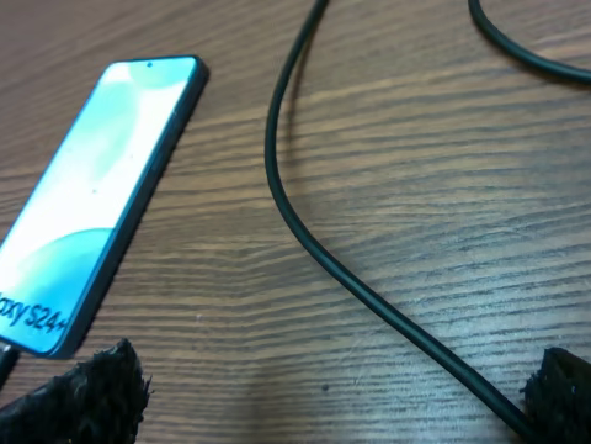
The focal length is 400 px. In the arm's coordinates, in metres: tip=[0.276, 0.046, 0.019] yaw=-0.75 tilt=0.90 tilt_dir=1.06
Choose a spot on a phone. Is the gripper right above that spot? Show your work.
Phone: pixel (33, 302)
Going straight down, the gripper lands at: (376, 376)
Offset right in the picture ≈ -0.152 m
Offset up in the picture ≈ 0.032 m
Picture right, in the arm's axes = (cos(yaw), sin(yaw)) = (cos(-0.75), sin(-0.75)) = (0.732, -0.682)
Picture up, in the arm's axes = (-sin(yaw), cos(yaw)) = (0.682, 0.732)
Move = offset right × picture right + offset up × picture up = -0.152 × (0.732, -0.682) + 0.032 × (0.682, 0.732) = (-0.089, 0.127) m
New position = tip + move = (0.276, 0.046) + (-0.089, 0.127) = (0.187, 0.173) m
Distance to move = √((-0.089)² + 0.127²) = 0.155 m
Lined up (within 0.02 m)? 0.155 ≥ 0.02, so no
